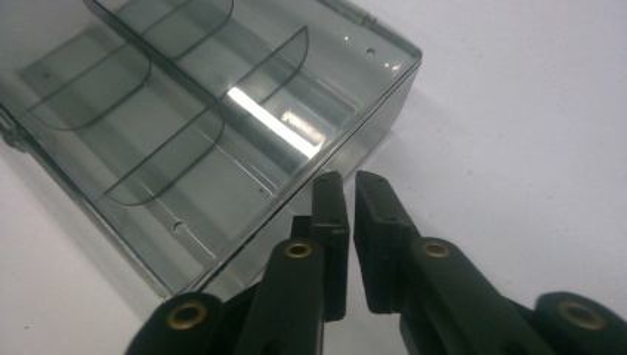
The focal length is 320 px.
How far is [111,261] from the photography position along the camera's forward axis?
141 millimetres

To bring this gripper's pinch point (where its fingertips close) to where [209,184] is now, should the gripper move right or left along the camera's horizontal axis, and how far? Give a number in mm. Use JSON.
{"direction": "left", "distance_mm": 58}

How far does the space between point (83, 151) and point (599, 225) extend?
9.81 inches

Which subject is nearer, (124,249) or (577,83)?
(124,249)

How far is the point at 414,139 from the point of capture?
0.536 feet

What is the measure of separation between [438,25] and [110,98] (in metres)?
0.193

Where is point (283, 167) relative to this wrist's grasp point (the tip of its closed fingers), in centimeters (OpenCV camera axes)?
(-2.3, -1.1, 4.4)

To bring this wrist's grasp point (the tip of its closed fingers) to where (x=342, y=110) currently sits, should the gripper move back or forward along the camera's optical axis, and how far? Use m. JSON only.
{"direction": "forward", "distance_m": 0.057}

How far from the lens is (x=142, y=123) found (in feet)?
0.547

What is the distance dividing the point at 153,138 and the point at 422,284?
15.0 centimetres

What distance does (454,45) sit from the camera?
0.615 ft

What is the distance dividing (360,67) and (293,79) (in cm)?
3.7

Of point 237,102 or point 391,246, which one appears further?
point 237,102

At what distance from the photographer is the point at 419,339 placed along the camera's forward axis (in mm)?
64

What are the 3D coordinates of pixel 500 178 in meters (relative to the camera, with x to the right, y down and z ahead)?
(0.091, 0.000, 0.155)

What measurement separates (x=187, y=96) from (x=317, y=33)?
83mm

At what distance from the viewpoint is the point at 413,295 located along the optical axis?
0.219ft

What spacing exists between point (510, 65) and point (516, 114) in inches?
1.30

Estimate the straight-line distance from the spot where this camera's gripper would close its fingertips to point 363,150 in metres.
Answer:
0.047

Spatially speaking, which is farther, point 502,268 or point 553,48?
point 553,48

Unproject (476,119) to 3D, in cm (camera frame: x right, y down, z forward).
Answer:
(8.6, -3.0, 16.8)

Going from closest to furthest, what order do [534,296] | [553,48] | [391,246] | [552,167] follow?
[391,246] → [534,296] → [552,167] → [553,48]

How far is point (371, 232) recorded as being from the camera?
0.075 metres

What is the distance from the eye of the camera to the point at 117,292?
5.37 inches

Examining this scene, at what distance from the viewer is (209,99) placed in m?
0.172

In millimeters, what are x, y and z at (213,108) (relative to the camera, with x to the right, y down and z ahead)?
(-53, -36, 170)

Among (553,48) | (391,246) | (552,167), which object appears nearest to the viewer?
(391,246)
